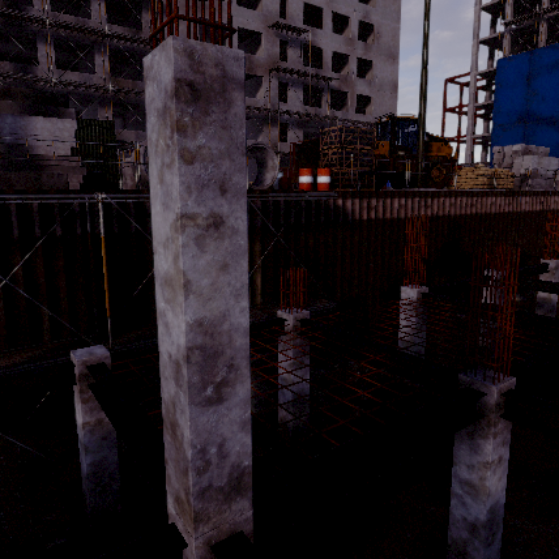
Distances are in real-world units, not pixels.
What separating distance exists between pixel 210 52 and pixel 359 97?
180ft

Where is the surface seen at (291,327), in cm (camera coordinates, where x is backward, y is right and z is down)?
(-1054, 29, 118)

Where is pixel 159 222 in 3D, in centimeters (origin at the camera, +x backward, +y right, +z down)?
(-342, -100, -48)

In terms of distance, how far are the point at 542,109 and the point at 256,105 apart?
32.7 m

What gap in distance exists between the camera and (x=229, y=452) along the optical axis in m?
3.70

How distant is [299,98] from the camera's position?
41727 millimetres

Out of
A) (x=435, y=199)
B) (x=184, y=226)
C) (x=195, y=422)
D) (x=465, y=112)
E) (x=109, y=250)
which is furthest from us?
(x=465, y=112)

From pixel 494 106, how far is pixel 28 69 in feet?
165

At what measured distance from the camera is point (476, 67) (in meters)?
55.0

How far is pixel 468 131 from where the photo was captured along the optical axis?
5669 cm

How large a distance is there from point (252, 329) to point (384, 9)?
5300 cm

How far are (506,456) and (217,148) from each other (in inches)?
272

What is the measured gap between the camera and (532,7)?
172 ft

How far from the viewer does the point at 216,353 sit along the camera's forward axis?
11.4ft

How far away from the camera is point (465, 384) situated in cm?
694

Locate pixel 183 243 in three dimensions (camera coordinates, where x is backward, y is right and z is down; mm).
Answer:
(-3142, -736, -277)

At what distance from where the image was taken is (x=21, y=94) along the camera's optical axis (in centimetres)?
1335

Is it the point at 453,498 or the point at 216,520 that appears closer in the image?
the point at 216,520

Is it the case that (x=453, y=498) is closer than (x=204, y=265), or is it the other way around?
(x=204, y=265)

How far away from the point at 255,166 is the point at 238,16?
46.0 feet

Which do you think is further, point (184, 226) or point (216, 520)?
point (216, 520)

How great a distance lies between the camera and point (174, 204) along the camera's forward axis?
314cm

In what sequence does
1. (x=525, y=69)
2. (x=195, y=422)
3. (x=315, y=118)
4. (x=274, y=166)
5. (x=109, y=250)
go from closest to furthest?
(x=195, y=422)
(x=109, y=250)
(x=274, y=166)
(x=315, y=118)
(x=525, y=69)
